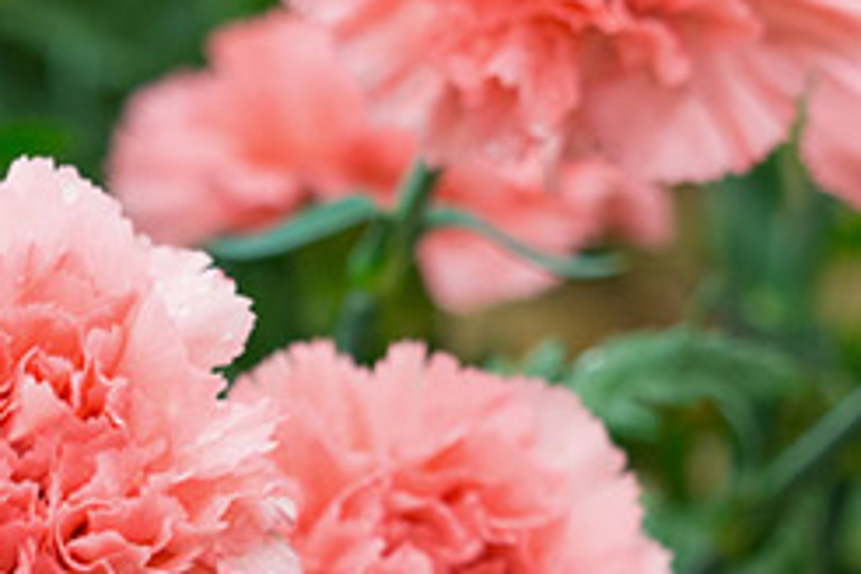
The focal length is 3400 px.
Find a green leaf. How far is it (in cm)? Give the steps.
Position in the image: (680, 379)
Opposite edges: (565, 383), (806, 376)
Span in pixels = sqrt((806 - 565)^2 + (383 - 376)^2) = 241 px
Actual span: about 3.0 cm
Distance = focal length * actual span / span in pixels = 3400 * 3.0 / 241 = 42.3 cm
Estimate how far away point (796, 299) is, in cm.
52.0
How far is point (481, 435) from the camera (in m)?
0.370
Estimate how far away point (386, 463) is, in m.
0.366
